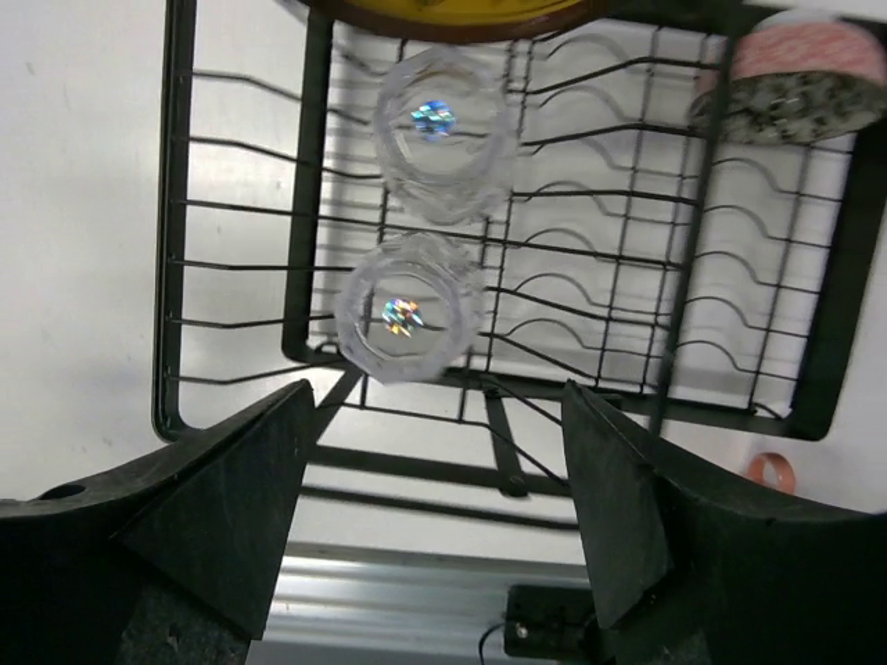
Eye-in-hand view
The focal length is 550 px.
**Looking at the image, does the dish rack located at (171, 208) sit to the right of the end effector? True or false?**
false

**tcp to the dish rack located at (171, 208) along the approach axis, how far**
8.5 centimeters

